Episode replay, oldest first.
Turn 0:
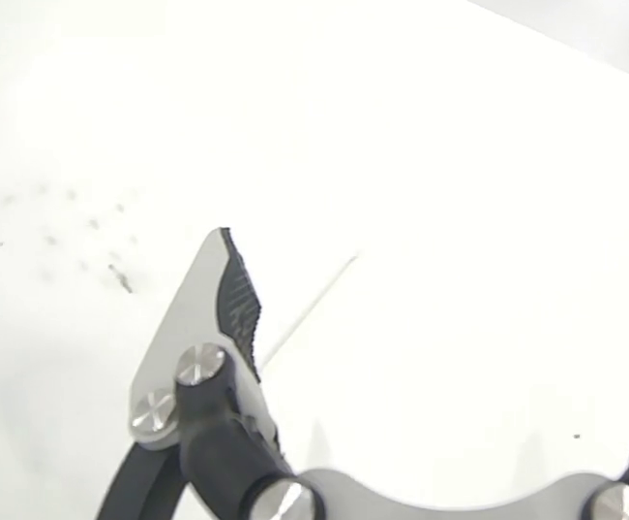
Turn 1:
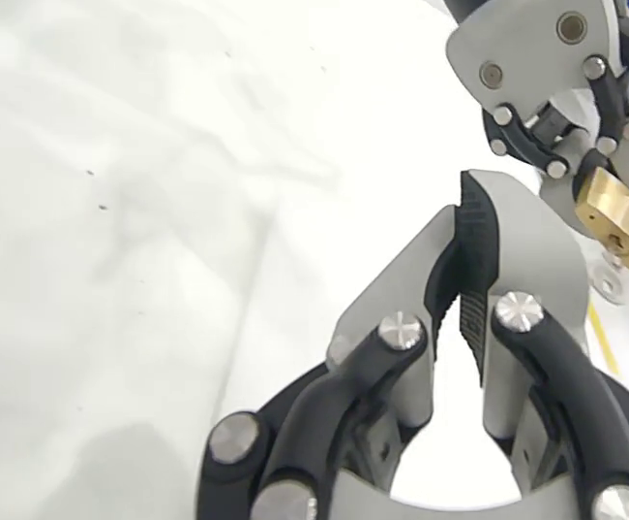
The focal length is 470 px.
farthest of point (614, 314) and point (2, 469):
Point (614, 314)
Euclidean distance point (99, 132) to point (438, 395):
298 millimetres
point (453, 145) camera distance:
514 millimetres
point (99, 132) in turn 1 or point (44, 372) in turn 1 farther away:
Point (99, 132) in turn 1
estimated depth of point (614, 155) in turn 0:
313 millimetres
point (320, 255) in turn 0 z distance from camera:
309 millimetres
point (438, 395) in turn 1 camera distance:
358 millimetres
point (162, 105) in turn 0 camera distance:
378 millimetres
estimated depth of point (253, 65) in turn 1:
402 millimetres
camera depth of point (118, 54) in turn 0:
408 millimetres
